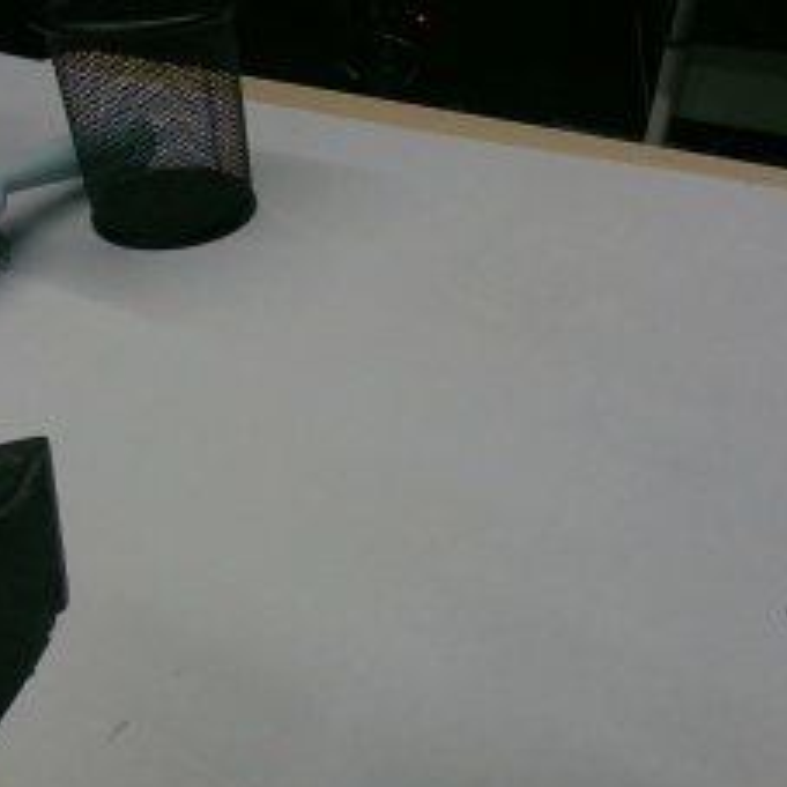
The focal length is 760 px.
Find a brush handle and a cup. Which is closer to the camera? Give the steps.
Brush handle: at (39, 164), depth: about 37.6 cm
Cup: at (143, 53), depth: about 30.0 cm
Comparison: 30.0 < 37.6
Closer to the camera: cup
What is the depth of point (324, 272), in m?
0.334
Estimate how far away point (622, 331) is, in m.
0.294
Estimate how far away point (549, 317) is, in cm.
30.2
